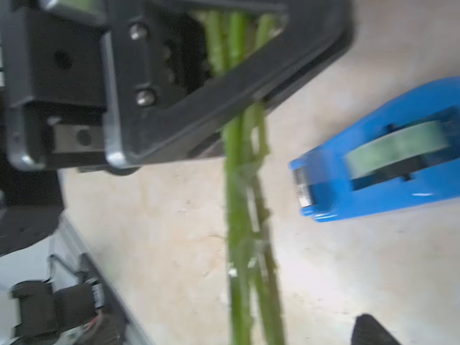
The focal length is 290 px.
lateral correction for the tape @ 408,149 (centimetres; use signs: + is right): 9
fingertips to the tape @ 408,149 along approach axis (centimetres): 7
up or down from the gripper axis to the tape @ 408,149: up
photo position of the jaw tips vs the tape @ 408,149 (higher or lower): lower
